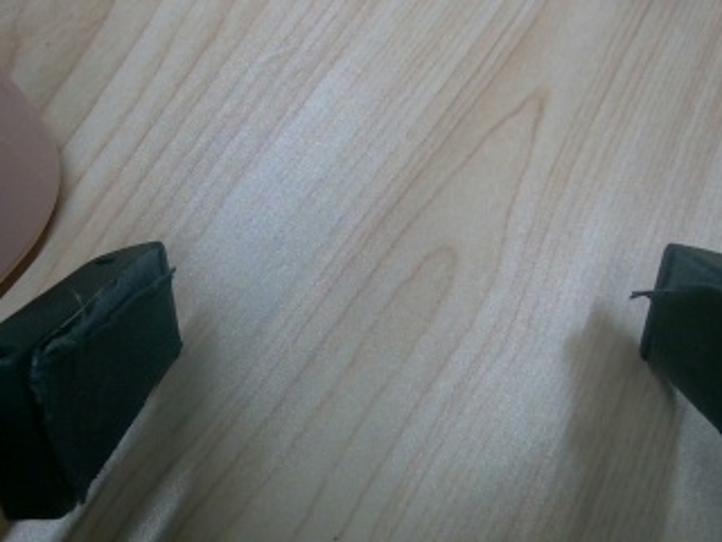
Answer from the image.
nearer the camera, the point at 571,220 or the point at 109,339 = the point at 109,339
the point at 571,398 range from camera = 9.1 cm
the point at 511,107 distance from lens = 11.8 cm
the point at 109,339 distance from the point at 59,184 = 5.8 cm
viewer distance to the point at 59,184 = 10.8 cm
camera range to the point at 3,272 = 9.8 cm
